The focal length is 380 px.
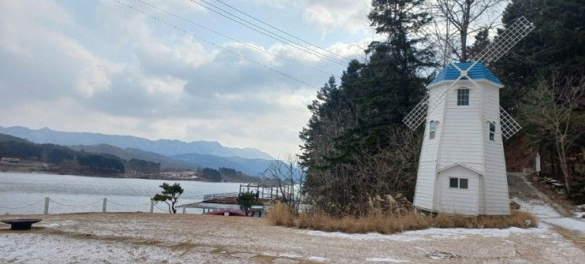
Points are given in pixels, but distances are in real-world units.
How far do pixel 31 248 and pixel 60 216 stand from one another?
6882mm

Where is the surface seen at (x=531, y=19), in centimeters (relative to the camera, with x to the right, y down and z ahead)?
(1658, -780, 2602)

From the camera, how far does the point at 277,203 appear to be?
493 inches

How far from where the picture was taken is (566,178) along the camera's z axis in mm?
18094

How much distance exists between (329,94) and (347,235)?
30160mm

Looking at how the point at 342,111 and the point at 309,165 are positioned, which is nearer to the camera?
the point at 309,165

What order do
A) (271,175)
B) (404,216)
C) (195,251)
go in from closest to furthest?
1. (195,251)
2. (404,216)
3. (271,175)

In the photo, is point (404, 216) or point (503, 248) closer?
point (503, 248)

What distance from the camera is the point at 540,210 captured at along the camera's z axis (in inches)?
658

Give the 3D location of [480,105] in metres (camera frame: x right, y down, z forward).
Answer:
(6.58, -0.94, 13.12)

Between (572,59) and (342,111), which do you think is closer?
(572,59)

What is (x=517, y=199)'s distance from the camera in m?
18.3

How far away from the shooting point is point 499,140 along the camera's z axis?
44.4 ft

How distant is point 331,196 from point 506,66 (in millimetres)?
21573

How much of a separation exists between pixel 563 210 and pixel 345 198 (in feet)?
33.3

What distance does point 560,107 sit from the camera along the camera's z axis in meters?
20.4

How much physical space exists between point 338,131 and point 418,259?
65.0ft

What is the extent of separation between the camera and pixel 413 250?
7.93 meters

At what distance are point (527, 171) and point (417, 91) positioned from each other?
9764 millimetres

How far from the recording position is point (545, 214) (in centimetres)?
1573

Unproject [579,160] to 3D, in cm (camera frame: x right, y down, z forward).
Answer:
(1557, 154, 2034)

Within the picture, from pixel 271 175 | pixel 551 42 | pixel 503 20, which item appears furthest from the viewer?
pixel 503 20

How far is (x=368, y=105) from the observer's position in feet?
64.0
